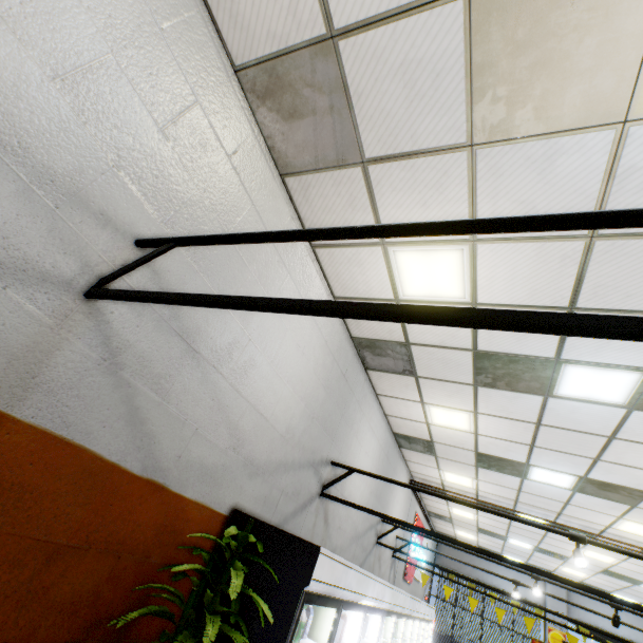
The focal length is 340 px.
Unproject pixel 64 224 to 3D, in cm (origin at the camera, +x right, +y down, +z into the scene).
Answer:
(-136, -52, 181)

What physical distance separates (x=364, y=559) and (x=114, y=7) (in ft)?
27.2

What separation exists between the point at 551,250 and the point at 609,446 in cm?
389

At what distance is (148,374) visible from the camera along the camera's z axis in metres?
2.30

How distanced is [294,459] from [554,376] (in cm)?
339

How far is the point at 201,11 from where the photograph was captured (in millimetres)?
2446

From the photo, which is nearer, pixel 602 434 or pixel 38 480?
pixel 38 480

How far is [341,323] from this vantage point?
4906 mm

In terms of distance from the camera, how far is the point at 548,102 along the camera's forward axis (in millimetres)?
2171

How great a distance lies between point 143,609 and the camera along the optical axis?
186 cm

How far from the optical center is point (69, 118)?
1.79 m

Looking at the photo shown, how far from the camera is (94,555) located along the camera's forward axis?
2.08m

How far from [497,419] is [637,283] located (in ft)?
10.8

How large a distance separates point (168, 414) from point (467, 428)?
546 centimetres

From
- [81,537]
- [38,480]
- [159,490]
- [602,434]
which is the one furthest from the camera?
[602,434]

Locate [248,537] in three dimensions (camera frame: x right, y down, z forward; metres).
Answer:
(-0.47, 1.40, 2.19)

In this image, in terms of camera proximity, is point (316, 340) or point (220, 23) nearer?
point (220, 23)

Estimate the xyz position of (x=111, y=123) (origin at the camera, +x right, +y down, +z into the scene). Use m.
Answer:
(-1.22, -1.15, 1.98)

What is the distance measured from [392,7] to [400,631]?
8.44 metres

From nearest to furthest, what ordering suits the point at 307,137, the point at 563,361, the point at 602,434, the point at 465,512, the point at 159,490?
1. the point at 159,490
2. the point at 307,137
3. the point at 563,361
4. the point at 602,434
5. the point at 465,512

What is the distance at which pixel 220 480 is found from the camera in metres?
2.97

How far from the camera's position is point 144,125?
2.15m

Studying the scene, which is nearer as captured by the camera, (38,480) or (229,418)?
(38,480)
